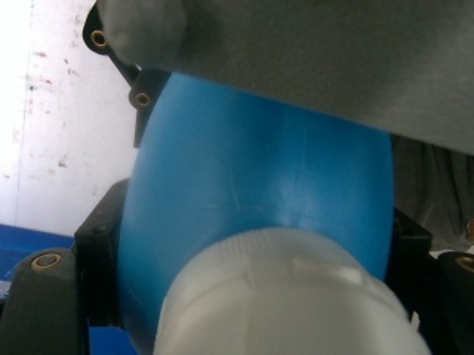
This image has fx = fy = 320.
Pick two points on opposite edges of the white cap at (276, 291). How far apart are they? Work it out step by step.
Real span ≈ 3.7 cm
Opposite edges: (169, 291), (390, 291)
Span in the image = 390 − 169 = 221 px
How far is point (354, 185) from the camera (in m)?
0.066
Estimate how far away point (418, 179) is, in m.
0.403
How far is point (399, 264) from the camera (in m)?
0.077
